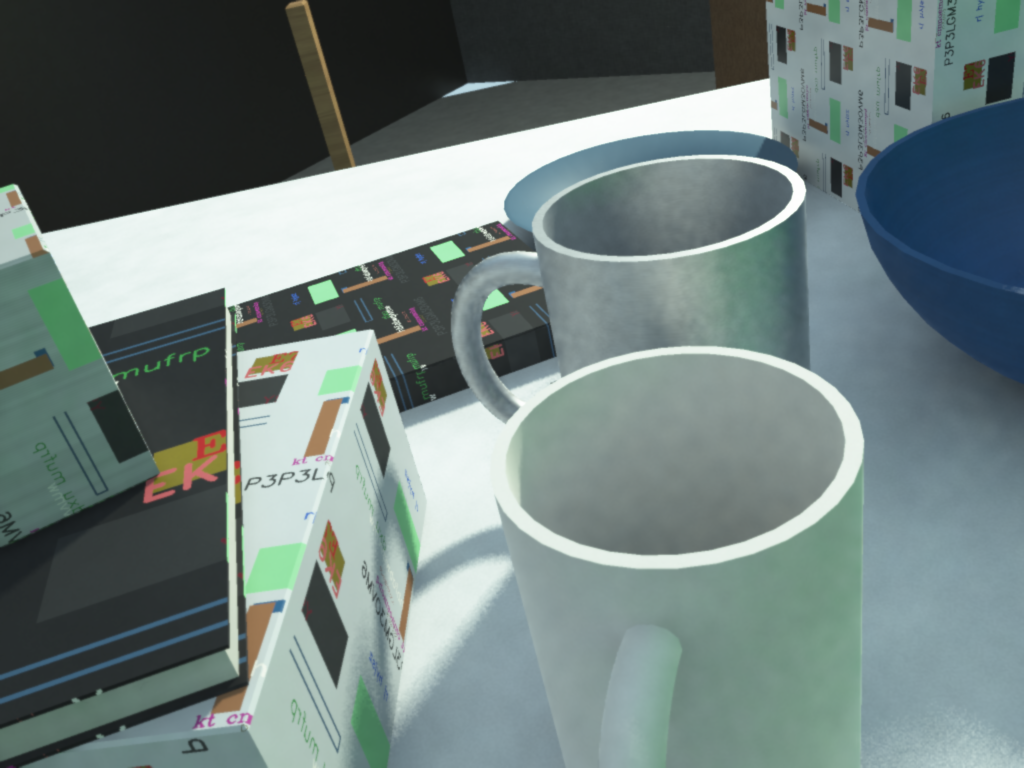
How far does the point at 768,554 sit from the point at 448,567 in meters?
0.16

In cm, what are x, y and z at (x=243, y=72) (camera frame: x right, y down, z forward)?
(-110.8, -128.5, 367.6)

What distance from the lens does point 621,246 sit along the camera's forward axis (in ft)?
0.96

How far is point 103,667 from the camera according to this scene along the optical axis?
159 millimetres

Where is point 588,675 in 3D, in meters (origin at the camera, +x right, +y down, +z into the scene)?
(0.014, 0.053, 0.163)

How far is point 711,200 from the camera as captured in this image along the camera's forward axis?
28.1 cm

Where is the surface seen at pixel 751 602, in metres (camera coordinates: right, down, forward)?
(0.039, 0.035, 0.144)

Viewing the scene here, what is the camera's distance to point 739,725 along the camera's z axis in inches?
6.24

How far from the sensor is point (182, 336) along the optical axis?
0.28 meters

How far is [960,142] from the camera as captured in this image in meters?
0.36

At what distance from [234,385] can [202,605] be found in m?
0.11

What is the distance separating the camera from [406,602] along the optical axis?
270 millimetres

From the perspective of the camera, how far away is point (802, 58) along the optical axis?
0.47m

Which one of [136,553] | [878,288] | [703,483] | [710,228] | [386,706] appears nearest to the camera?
[136,553]

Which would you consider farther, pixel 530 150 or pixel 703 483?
pixel 530 150

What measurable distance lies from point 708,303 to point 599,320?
0.03 meters

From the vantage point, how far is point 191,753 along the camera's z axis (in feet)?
0.52

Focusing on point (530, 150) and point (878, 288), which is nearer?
point (878, 288)

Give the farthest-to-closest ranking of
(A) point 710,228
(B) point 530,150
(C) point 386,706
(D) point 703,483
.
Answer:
(B) point 530,150, (A) point 710,228, (C) point 386,706, (D) point 703,483

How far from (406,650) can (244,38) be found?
3861 millimetres

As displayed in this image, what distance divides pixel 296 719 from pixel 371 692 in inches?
1.95

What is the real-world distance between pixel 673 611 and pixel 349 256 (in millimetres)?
432
